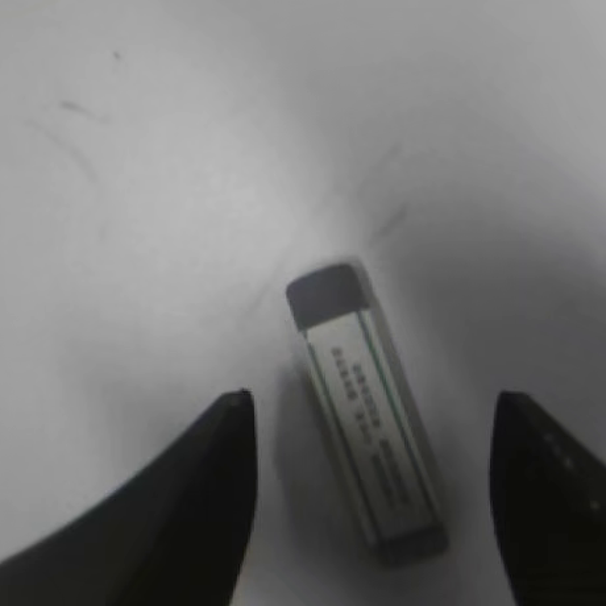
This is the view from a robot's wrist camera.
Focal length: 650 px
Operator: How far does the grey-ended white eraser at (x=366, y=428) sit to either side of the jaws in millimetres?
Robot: Left 1 millimetre
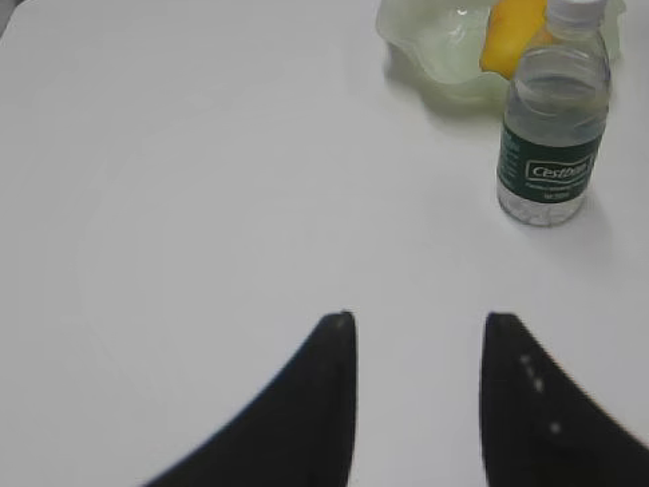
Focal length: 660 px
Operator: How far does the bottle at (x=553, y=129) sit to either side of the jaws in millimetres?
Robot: Right 84 millimetres
